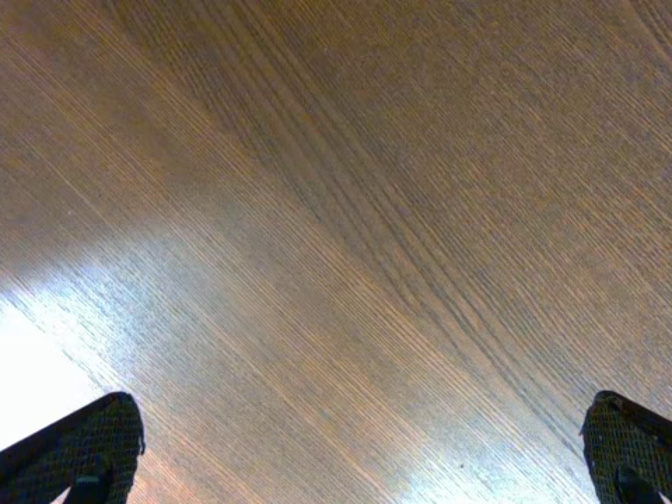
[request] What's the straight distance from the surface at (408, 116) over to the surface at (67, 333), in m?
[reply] 0.263m
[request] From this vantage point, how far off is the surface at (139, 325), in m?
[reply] 0.298m
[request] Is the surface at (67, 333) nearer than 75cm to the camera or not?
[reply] yes
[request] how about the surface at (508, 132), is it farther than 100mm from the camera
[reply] yes
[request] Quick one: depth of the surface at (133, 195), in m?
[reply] 0.278m
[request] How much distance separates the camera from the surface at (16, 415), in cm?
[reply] 34.6cm
